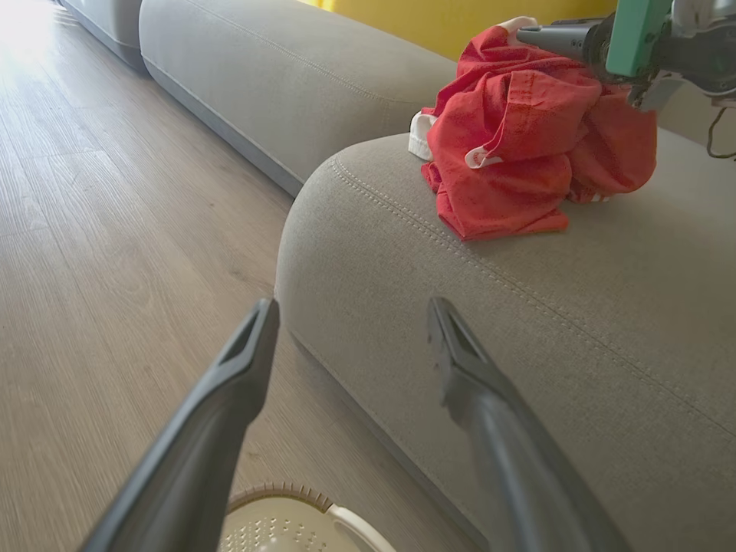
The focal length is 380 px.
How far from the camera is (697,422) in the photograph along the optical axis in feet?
0.829

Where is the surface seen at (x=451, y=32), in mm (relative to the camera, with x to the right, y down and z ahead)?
(240, -705, 1054)

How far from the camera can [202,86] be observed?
98.0 cm

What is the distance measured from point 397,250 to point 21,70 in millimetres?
1616

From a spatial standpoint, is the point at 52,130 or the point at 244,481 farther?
the point at 52,130

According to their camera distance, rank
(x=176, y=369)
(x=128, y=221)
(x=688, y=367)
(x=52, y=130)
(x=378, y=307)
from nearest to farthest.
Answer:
1. (x=688, y=367)
2. (x=378, y=307)
3. (x=176, y=369)
4. (x=128, y=221)
5. (x=52, y=130)

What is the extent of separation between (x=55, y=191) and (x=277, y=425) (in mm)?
709

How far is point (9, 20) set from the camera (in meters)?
1.595

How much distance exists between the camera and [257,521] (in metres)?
0.333

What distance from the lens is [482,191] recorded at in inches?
12.25

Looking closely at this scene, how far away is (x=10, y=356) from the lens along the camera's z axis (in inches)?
19.34

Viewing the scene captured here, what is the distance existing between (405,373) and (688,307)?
9.72 inches

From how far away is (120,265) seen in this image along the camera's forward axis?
2.156 ft

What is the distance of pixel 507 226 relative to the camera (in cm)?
31.7

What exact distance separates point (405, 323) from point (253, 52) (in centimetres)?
75.8

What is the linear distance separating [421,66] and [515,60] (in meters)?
0.505

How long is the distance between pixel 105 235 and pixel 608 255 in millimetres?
811

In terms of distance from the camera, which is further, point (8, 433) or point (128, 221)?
point (128, 221)

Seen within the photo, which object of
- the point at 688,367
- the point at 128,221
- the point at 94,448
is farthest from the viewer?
the point at 128,221

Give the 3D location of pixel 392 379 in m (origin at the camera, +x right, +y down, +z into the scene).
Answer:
(0.025, 0.108, 0.395)

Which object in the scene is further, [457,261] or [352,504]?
[352,504]

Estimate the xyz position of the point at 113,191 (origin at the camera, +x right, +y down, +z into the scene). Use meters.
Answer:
(-0.567, -0.189, 0.812)

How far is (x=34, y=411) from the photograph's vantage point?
0.449m
